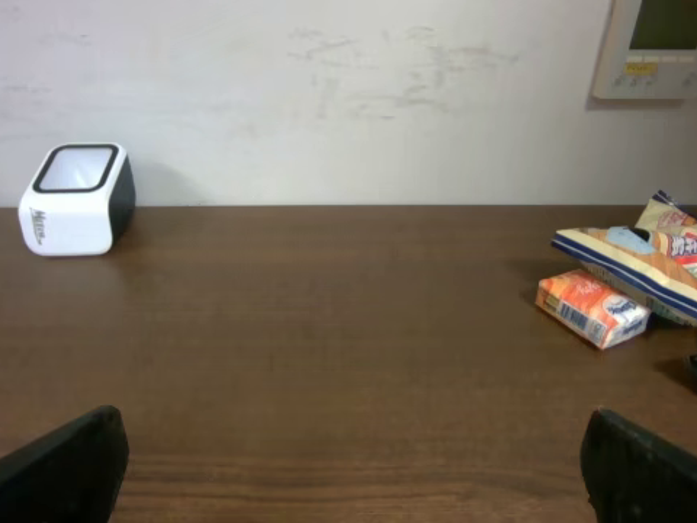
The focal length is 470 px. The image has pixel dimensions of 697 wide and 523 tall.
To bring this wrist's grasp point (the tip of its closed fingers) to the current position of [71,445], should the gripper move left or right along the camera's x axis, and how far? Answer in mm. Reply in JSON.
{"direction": "left", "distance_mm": 46}

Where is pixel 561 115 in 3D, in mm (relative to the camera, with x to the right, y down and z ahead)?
(267, -183, 586)

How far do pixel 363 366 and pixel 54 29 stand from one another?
0.51 metres

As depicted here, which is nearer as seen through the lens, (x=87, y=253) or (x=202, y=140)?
(x=87, y=253)

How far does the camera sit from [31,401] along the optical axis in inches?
12.80

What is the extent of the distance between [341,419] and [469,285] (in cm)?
20.8

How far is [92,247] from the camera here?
1.628 ft

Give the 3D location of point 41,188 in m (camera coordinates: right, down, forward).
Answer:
(-0.323, -0.077, 0.494)

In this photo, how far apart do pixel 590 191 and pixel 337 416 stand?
50.7cm

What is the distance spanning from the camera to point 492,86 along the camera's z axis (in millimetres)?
566

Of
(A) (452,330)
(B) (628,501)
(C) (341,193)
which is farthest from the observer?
(C) (341,193)

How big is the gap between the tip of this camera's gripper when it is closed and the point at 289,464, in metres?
0.21

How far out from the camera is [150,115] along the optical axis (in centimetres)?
56.9

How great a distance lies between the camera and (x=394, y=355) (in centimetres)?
37.0

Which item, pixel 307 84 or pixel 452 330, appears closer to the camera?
pixel 452 330

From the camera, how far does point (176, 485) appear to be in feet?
0.89

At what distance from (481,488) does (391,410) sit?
7.6 cm

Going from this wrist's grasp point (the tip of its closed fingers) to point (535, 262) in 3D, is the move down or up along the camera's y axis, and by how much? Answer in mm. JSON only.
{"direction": "up", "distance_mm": 34}

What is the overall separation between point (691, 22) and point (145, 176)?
2.242 ft

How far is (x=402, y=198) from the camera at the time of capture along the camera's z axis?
633 mm

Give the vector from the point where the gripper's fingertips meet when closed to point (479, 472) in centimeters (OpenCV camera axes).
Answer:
(7.8, 9.1, 18.5)

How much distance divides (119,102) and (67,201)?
0.501 feet

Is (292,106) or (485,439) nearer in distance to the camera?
(485,439)

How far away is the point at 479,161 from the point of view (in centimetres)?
61.2

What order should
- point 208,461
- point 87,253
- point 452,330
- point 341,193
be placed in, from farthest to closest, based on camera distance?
point 341,193 → point 87,253 → point 452,330 → point 208,461

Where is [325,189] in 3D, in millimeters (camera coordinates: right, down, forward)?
(-29, -95, 623)

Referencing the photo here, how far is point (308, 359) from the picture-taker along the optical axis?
366mm
